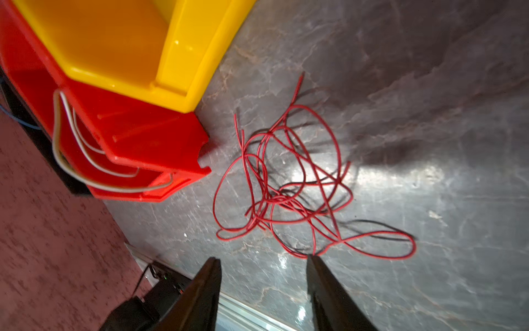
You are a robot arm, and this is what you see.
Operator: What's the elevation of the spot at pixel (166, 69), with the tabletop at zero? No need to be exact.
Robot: Relative to the tabletop, the height of the spot at pixel (166, 69) is 44 millimeters.
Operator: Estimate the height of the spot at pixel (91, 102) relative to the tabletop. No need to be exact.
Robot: The spot at pixel (91, 102) is 73 millimeters above the tabletop.
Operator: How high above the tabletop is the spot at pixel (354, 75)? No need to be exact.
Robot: Relative to the tabletop, the height of the spot at pixel (354, 75) is 0 millimeters.
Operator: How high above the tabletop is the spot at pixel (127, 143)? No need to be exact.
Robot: Relative to the tabletop, the height of the spot at pixel (127, 143) is 69 millimeters.
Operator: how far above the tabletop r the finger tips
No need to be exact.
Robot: The fingertips are 70 millimeters off the tabletop.
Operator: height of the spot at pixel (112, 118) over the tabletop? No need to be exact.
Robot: The spot at pixel (112, 118) is 68 millimeters above the tabletop.
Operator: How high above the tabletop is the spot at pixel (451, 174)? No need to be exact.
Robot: The spot at pixel (451, 174) is 0 millimeters above the tabletop.
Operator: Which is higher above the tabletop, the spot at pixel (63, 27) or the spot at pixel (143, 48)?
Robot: Of the spot at pixel (63, 27) and the spot at pixel (143, 48), the spot at pixel (63, 27) is higher.
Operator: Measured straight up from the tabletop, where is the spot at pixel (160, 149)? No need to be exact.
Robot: The spot at pixel (160, 149) is 52 millimeters above the tabletop.
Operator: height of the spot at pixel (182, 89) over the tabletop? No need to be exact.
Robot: Measured up from the tabletop, the spot at pixel (182, 89) is at 36 millimeters.
